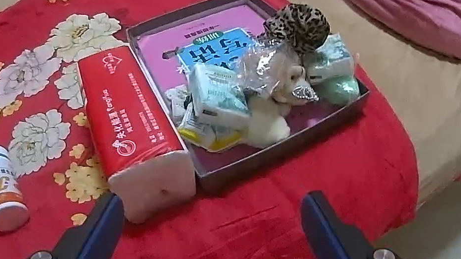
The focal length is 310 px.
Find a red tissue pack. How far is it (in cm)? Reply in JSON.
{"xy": [130, 106], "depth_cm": 27.7}
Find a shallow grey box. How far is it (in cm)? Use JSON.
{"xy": [317, 134], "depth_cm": 32.2}
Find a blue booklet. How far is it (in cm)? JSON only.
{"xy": [212, 54], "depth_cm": 44.3}
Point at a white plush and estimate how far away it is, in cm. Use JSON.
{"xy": [267, 124], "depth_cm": 30.3}
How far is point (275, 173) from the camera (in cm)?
30.4
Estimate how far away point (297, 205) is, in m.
0.278
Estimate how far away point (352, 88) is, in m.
0.313
